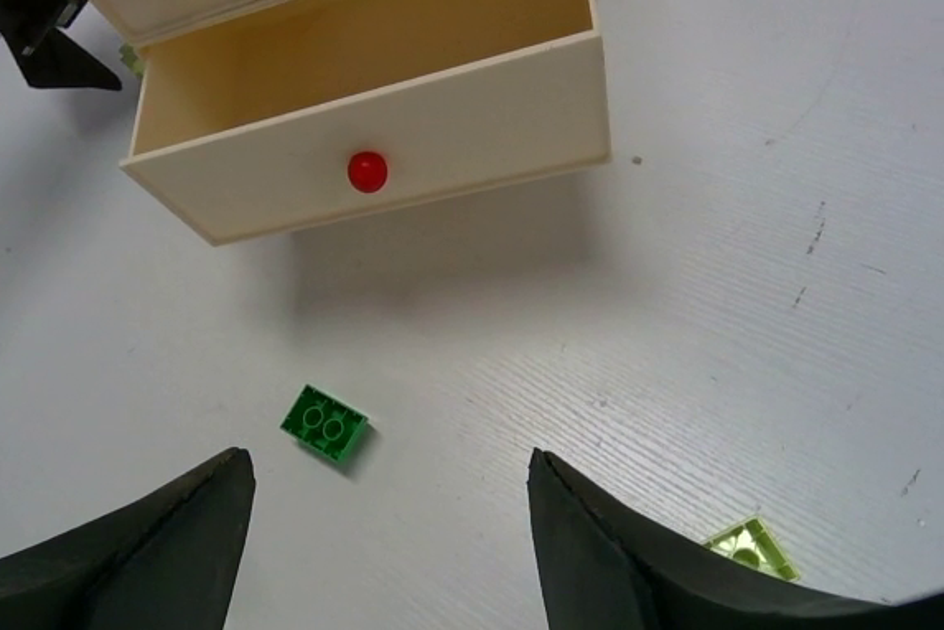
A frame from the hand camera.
- What is the Euclidean distance from the gripper fingertips to the red knob @ (368, 169)?
- It measures 194 mm.
